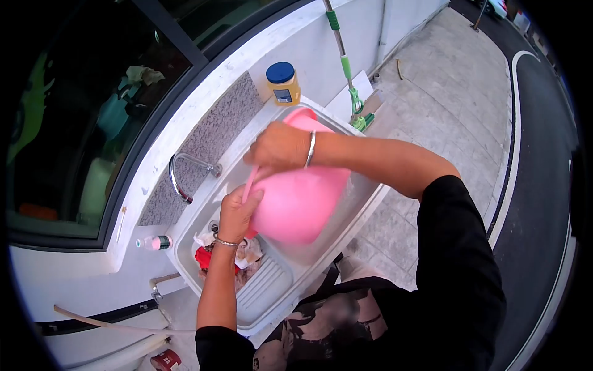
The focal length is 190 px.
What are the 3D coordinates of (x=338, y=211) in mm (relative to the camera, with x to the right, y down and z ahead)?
(166, 68, 720)

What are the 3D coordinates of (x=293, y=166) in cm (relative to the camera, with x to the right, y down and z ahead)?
(-0.3, -4.1, 28.5)

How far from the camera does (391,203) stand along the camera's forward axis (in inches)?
54.61

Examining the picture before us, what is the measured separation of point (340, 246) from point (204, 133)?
1.754 ft

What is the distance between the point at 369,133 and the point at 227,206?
1.26 metres

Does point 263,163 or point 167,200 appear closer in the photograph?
point 263,163

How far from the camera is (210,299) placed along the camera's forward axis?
286mm

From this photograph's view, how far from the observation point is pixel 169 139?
0.49 m

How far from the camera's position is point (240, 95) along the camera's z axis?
1.689 ft

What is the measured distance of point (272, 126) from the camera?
282 mm

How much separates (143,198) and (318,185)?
1.849ft

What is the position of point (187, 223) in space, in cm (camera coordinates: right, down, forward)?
(-43.3, 11.8, 66.3)

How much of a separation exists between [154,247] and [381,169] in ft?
2.52

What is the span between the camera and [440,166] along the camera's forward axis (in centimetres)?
21.1

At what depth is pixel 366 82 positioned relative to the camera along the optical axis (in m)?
1.19

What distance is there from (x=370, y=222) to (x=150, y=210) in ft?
4.39

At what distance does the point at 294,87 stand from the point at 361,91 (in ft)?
2.96

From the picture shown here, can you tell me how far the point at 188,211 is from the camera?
2.158ft

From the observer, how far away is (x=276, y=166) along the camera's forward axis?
285mm
